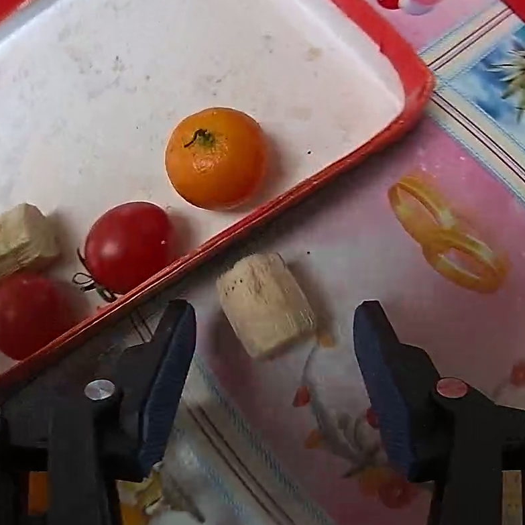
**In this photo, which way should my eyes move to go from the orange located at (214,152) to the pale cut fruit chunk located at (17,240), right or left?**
left

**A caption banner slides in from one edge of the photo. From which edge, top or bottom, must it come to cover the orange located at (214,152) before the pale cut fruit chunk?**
top

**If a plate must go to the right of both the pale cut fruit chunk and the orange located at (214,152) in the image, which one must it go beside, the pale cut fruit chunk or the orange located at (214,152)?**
the orange

